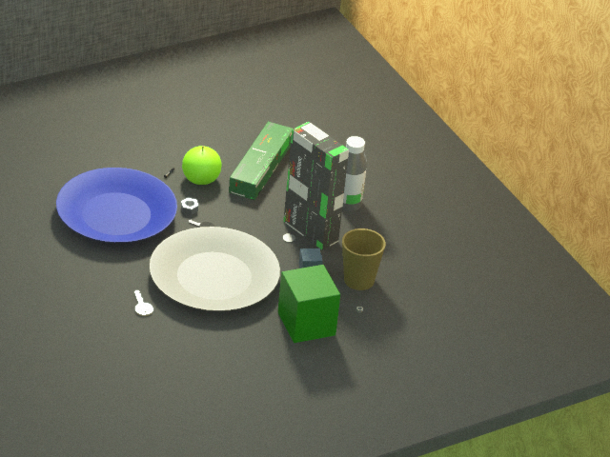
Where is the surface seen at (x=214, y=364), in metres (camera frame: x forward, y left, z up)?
(3.473, 0.137, -0.207)

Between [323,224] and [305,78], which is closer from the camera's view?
[323,224]

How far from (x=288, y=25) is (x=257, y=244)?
673 millimetres

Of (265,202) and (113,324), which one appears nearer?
(113,324)

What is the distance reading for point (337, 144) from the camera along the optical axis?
142.46 inches

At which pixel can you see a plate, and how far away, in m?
[214,268], 3.643 m

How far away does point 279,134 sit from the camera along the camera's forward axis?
3890mm

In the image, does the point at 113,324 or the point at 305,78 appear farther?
the point at 305,78

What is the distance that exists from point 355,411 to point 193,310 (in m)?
0.33

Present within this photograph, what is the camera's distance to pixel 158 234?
370.6 cm

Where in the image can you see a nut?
(189, 206)

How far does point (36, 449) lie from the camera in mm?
3299

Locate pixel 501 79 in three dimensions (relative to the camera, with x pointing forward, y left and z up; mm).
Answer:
(3847, -332, 252)

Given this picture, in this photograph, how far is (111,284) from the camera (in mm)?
3600

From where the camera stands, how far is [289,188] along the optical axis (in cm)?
370.8

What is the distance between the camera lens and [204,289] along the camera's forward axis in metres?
3.60

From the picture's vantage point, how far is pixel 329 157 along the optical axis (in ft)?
11.79

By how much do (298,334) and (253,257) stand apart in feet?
0.67

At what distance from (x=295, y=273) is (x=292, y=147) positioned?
242 mm
